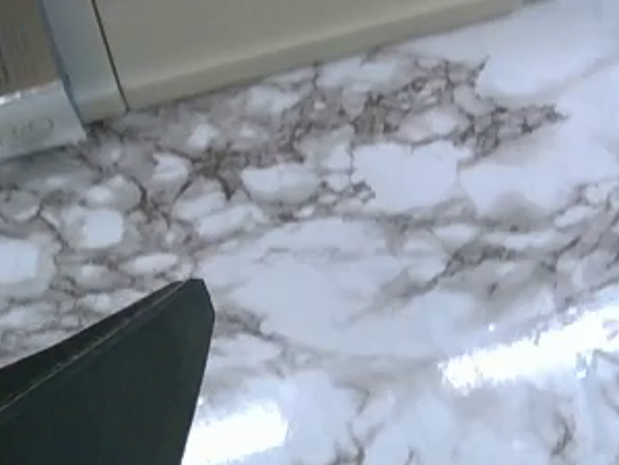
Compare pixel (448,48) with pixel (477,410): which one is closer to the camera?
pixel (477,410)
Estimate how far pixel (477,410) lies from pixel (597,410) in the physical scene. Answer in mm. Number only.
62
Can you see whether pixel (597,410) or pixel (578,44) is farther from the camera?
pixel (578,44)
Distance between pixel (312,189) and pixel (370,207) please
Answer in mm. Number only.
32
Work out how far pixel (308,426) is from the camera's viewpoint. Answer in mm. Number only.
393
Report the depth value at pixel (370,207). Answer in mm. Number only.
429
